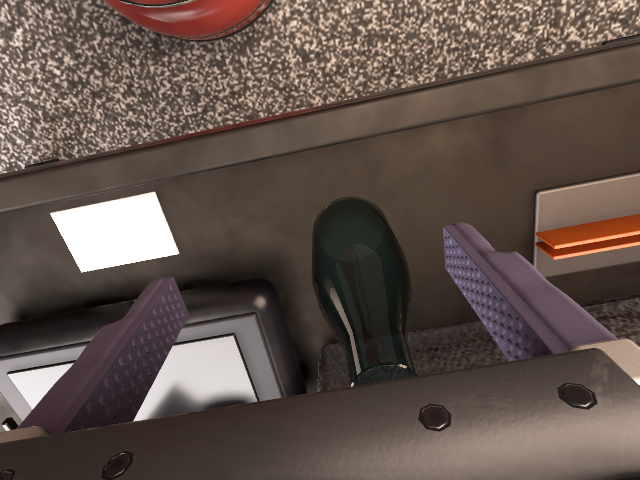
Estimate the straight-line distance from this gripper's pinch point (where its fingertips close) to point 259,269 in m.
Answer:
0.16

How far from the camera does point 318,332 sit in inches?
13.19

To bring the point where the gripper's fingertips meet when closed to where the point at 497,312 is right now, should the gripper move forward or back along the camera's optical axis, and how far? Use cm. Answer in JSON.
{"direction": "back", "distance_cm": 4.8}

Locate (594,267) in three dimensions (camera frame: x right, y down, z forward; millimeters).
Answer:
(228, 23, 304)

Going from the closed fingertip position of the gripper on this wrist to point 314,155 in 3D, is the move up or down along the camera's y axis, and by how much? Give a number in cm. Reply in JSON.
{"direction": "up", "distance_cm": 7.6}

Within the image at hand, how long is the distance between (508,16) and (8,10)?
3.961 ft

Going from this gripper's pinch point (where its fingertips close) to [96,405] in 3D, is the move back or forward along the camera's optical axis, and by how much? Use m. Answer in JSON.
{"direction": "back", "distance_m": 0.056}

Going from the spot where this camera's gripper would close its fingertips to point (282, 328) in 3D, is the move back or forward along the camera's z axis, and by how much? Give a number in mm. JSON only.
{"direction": "forward", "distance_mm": 145}

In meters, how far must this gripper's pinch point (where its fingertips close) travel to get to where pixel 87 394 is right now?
0.08

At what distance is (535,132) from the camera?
26.5 centimetres

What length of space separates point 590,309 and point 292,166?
282mm

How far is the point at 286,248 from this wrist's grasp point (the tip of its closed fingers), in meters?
0.15

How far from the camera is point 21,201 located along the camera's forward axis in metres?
0.27

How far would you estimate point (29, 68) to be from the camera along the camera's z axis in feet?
3.04

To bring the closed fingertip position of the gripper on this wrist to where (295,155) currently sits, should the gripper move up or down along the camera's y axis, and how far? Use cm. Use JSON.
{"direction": "up", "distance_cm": 7.6}

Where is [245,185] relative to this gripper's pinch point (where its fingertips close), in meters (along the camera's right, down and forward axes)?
(-0.052, -0.055, 0.126)

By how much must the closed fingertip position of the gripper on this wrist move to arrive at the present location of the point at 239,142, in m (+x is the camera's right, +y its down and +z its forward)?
(-0.051, -0.080, 0.098)

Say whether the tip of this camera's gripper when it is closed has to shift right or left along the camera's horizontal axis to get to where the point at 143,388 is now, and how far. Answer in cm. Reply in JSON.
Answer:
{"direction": "left", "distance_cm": 5.3}

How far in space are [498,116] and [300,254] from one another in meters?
0.18

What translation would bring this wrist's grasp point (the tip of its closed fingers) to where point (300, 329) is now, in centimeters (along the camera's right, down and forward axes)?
(-1.3, 6.8, 18.1)
